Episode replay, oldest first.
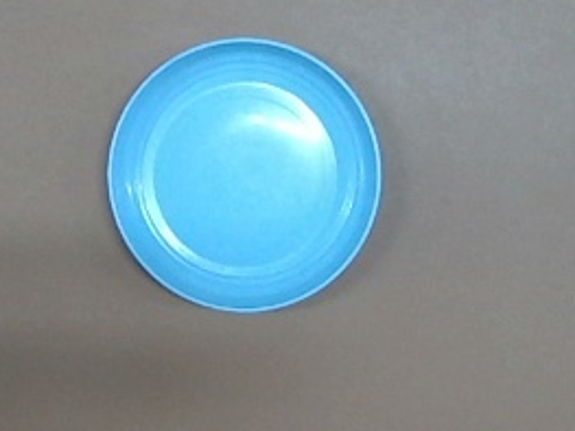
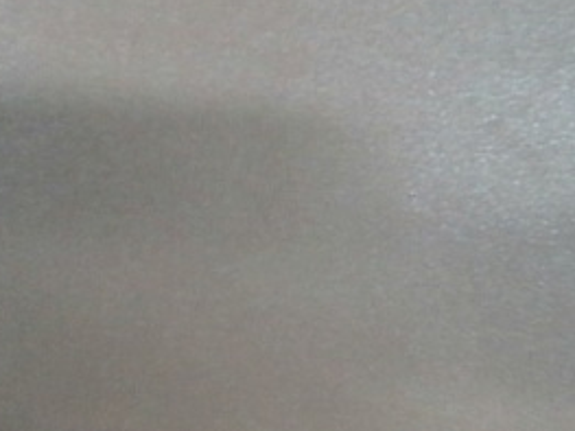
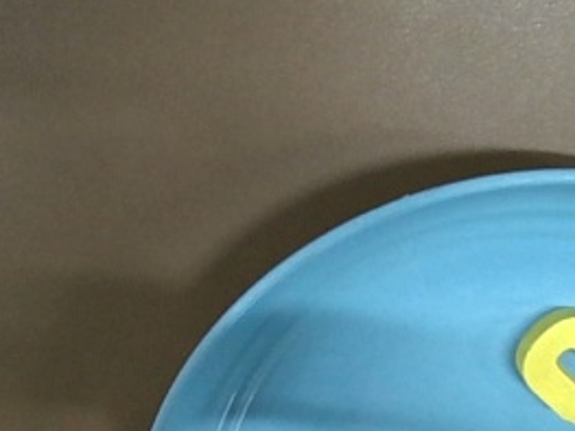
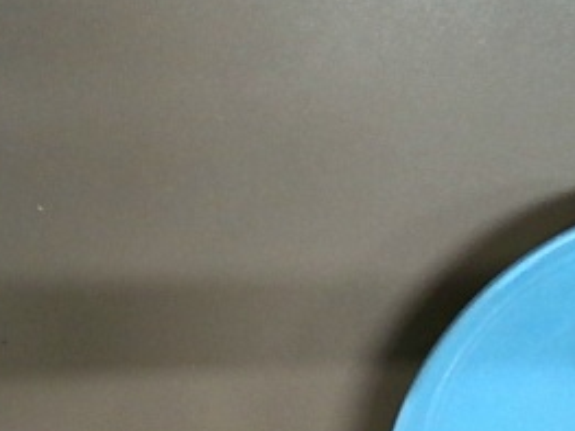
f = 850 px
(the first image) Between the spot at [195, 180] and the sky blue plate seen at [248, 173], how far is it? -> About 3.9 cm, straight-line.
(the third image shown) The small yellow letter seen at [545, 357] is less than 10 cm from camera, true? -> No
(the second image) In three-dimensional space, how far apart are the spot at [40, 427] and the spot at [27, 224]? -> Just about 3.8 cm.
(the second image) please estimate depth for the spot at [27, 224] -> About 15.2 cm from the camera.
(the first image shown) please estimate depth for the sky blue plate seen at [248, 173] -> The depth is 62.9 cm.
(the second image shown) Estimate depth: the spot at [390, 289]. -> That's 15.4 cm.
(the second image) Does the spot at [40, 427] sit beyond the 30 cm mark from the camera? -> No
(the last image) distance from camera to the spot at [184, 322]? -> Estimated at 27.0 cm.
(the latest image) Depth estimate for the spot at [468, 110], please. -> Somewhere near 26.0 cm.
